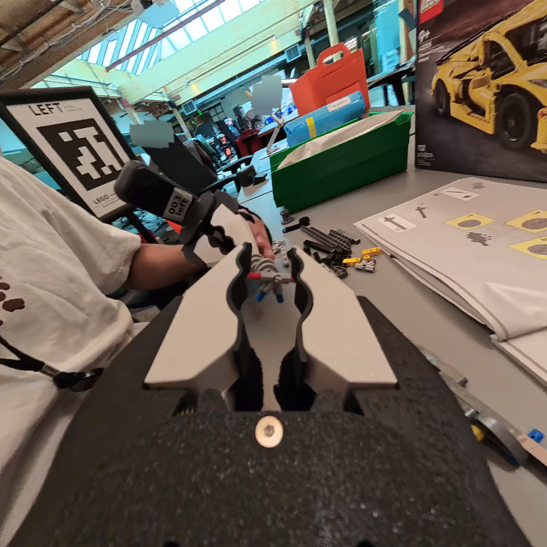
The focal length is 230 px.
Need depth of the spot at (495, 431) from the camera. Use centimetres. Depth: 12.8 centimeters.
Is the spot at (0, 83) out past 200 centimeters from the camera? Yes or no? Yes
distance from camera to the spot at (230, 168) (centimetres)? It's about 162.1 centimeters away.
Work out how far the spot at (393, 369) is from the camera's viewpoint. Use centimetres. 6.6 centimeters or so.
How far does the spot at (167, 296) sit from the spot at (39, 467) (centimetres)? Roughly 30.9 centimeters in a straight line.
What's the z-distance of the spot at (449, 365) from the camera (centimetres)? It's roughly 17.6 centimeters from the lens.
